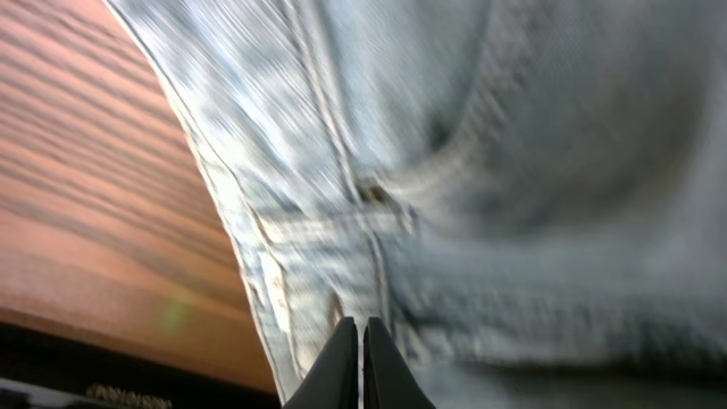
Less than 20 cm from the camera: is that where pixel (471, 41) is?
yes
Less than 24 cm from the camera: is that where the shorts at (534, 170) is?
yes
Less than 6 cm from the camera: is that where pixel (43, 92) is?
no
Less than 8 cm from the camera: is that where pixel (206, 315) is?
no
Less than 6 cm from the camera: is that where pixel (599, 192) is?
no
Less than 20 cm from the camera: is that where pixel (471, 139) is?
yes
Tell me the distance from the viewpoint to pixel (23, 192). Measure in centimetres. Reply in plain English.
It's 13.8 cm away.
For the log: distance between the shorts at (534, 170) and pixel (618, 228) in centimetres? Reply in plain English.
I get 3.7 cm.
